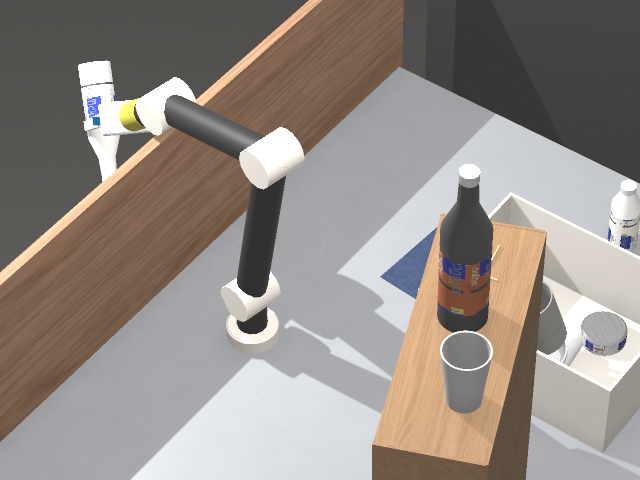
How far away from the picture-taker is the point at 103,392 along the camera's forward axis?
13.505ft

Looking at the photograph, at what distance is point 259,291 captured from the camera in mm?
4073

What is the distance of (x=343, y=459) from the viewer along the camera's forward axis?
400.4 cm

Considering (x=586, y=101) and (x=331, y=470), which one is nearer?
(x=331, y=470)

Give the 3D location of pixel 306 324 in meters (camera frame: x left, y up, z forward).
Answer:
(0.025, -0.157, 4.222)

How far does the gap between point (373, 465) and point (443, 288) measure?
278 millimetres

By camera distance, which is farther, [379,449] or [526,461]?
[526,461]

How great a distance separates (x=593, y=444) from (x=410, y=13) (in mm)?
2249

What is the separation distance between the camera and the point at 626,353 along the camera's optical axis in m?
4.158

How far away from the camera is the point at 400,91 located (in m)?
4.654

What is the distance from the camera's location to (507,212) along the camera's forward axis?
4.227 metres

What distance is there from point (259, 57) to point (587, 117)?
794 millimetres

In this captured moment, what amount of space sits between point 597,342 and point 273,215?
2.208 ft

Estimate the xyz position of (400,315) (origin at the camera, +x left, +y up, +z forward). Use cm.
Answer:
(-15.0, -14.1, 423.4)

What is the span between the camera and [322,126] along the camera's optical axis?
4538 millimetres

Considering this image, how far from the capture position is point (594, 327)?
163.61 inches

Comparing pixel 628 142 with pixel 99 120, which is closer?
pixel 99 120

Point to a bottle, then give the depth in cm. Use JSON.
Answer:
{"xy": [93, 97], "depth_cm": 420.4}

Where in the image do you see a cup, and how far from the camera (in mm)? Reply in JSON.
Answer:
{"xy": [465, 369], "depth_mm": 3170}
